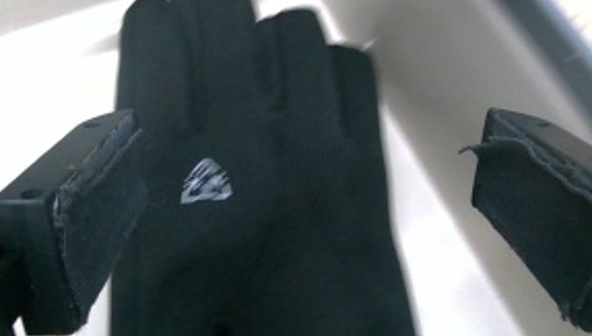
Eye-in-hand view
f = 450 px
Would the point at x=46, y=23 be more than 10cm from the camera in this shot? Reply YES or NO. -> YES
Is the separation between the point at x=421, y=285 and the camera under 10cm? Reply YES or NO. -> NO
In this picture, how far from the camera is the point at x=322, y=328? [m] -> 0.156
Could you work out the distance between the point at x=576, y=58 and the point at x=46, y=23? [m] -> 0.201
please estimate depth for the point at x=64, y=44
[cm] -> 18.8
